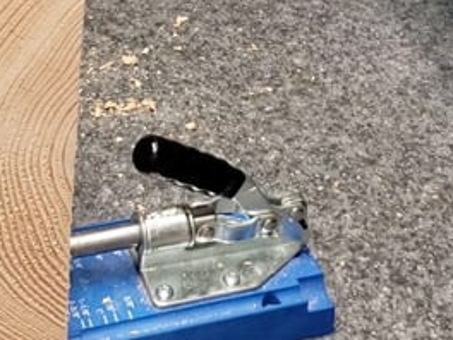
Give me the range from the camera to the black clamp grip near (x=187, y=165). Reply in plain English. The camera's distance to the black clamp grip near (x=187, y=165) comes out to 68.9 cm.
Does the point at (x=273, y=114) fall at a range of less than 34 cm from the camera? nope
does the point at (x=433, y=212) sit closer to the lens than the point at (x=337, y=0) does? yep
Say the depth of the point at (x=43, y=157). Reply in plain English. The point at (x=43, y=157) has a depth from the camera of 59.5 cm.
